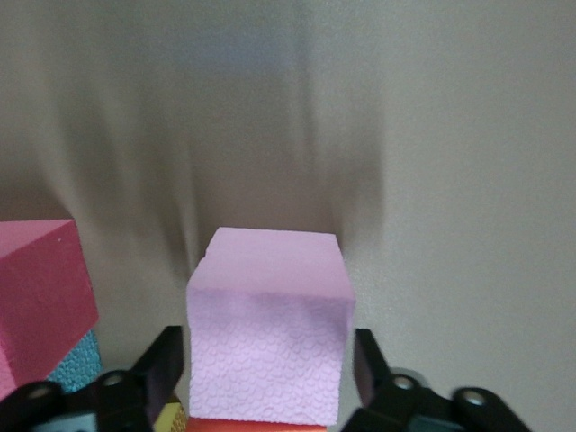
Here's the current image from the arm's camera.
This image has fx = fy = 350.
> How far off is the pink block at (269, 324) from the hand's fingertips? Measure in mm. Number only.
49
